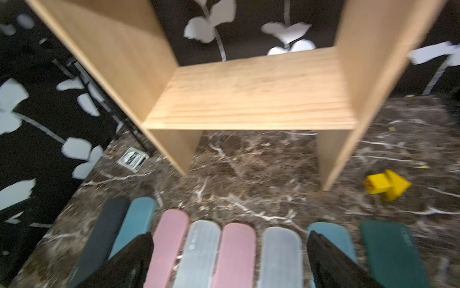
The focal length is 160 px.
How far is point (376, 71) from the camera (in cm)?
18.9
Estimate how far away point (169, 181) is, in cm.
50.1
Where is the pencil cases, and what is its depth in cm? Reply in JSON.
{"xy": [236, 252], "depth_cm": 34.9}
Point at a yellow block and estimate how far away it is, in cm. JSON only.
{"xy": [385, 184], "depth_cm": 33.4}
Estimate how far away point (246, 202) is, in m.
0.41
